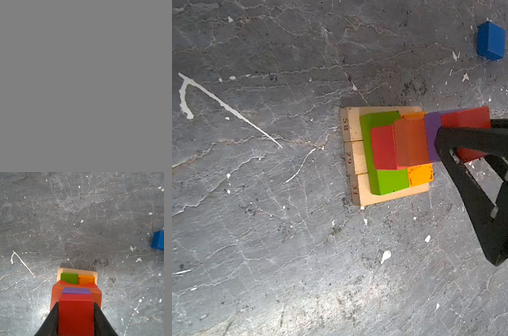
the red cube at (467, 118) z distance from camera	6.9 inches
the point at (230, 154) range from camera	8.7 inches
the point at (375, 13) depth value	10.6 inches
closer one (the point at (409, 0), the point at (291, 328))	the point at (291, 328)
dist the point at (409, 0) to the red cube at (467, 118)	6.2 inches
the point at (230, 154)–the point at (350, 289) distance	5.4 inches
the point at (507, 134) → the point at (291, 328) length	8.0 inches
the point at (350, 289) vs the point at (507, 134) depth delta	5.2 inches
